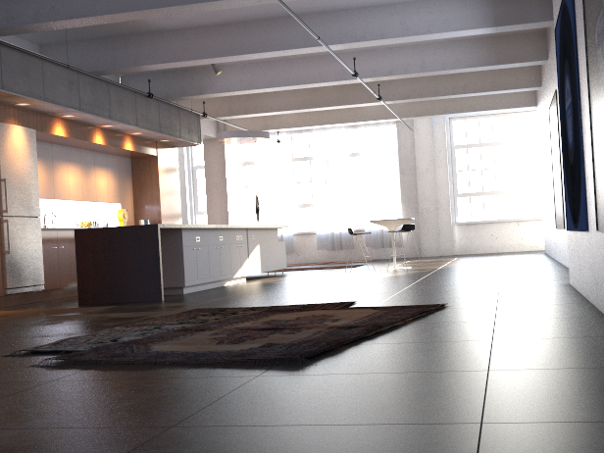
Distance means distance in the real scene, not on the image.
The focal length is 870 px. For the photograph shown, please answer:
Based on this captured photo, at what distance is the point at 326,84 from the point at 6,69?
6.54 metres

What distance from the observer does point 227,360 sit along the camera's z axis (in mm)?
4678

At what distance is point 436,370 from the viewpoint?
406 centimetres

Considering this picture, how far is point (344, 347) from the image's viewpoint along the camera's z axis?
5112 millimetres

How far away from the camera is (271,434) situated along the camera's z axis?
2.91 meters

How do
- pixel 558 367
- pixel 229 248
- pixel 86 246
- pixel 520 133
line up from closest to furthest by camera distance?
pixel 558 367
pixel 86 246
pixel 229 248
pixel 520 133

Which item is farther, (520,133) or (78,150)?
(520,133)

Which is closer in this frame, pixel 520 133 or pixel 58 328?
pixel 58 328

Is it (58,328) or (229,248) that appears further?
(229,248)

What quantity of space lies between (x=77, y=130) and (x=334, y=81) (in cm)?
470

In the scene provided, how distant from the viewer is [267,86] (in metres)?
15.9

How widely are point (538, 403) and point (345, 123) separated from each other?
18.6 m

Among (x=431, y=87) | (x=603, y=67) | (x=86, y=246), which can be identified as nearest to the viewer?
(x=603, y=67)

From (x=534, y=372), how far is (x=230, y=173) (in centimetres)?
1892

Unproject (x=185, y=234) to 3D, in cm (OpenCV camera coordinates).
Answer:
(-161, 12, 1207)

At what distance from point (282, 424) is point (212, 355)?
6.19ft

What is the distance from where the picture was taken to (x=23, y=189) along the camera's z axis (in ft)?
39.0

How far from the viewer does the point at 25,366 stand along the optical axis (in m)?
5.15

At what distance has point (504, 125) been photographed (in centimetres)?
2351

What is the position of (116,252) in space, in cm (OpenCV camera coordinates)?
(-234, 33, 1096)

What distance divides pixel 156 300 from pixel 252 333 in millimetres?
5167

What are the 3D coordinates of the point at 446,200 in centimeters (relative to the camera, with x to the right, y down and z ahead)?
(393, -70, 2359)

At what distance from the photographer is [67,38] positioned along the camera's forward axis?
44.1ft
